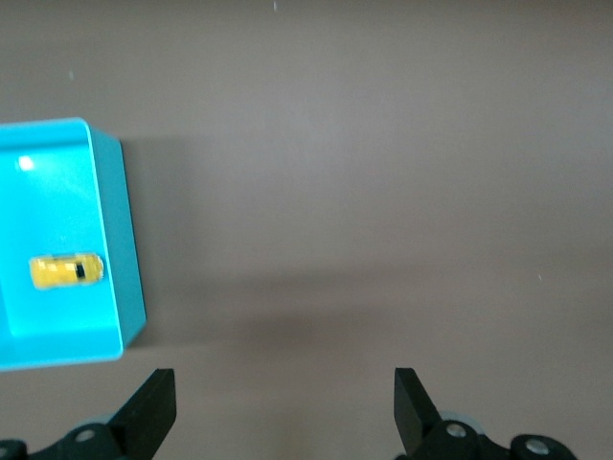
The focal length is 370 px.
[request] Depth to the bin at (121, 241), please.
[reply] about 53.4 centimetres
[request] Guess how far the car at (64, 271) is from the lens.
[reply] about 56.1 centimetres
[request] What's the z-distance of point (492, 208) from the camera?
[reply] about 59.9 centimetres
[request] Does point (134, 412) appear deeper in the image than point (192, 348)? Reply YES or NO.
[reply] NO
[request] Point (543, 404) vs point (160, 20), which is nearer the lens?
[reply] point (160, 20)
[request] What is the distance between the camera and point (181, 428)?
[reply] about 64.0 centimetres
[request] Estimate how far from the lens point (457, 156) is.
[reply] about 58.7 centimetres
